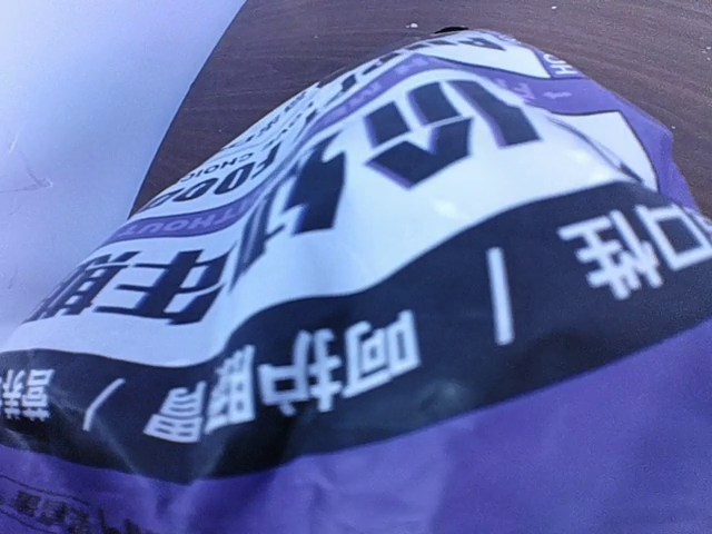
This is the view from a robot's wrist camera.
Operator: How far apart, point to point, are the surface at [295, 42] and the surface at [602, 56]? In millimeters, please.
Robot: 340 mm
Operator: In terms of distance from the camera, by what margin does the surface at [76, 207] exceed the surface at [418, 26]? In millimeters, please.
Robot: 138 mm
Operator: distance the surface at [76, 207] and the surface at [39, 284]
In millimeters, please.
Robot: 136 mm
